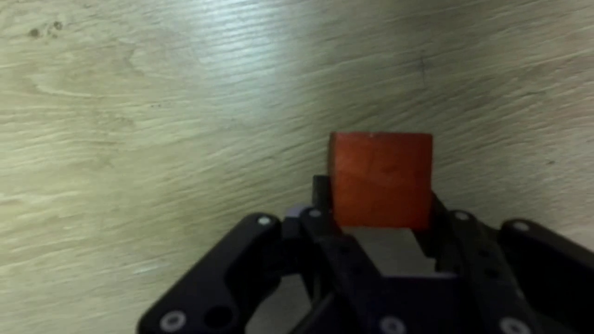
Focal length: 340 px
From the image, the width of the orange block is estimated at 4.1 cm.
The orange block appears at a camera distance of 14.1 cm.
